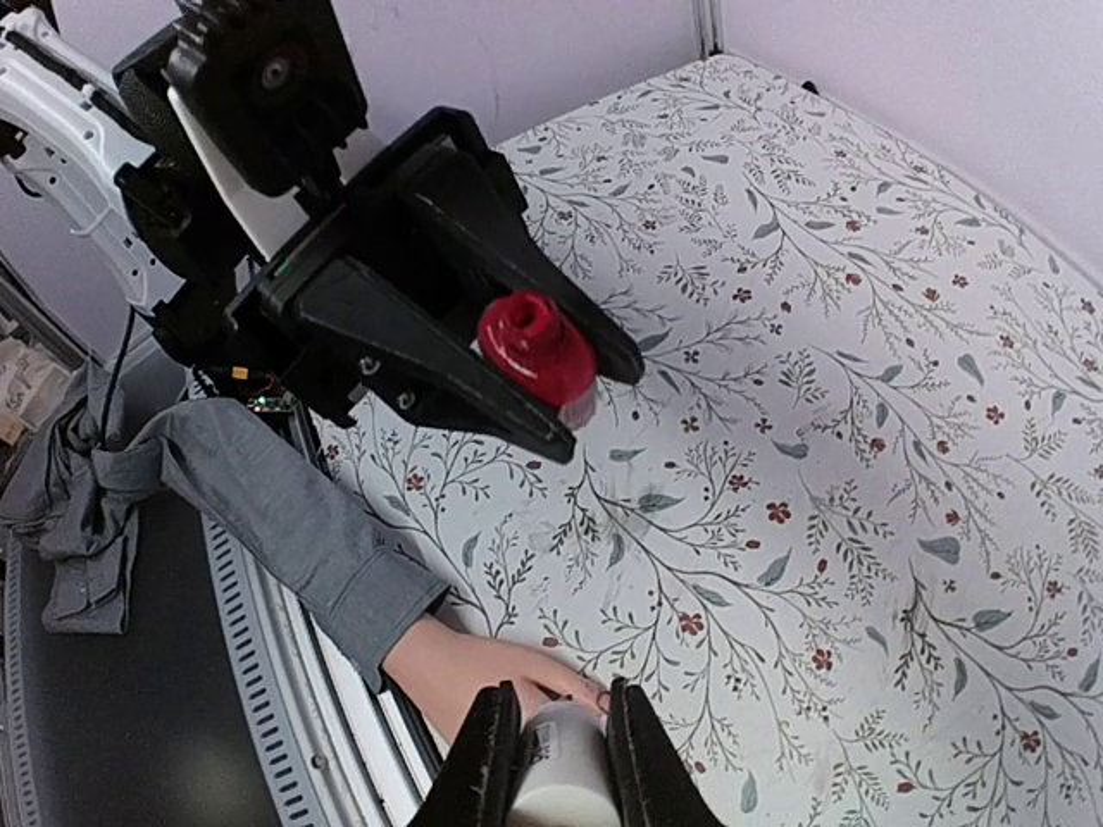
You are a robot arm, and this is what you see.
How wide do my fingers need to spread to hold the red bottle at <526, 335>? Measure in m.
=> 0.018 m
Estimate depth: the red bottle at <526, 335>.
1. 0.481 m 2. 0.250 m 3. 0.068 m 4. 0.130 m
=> 4.
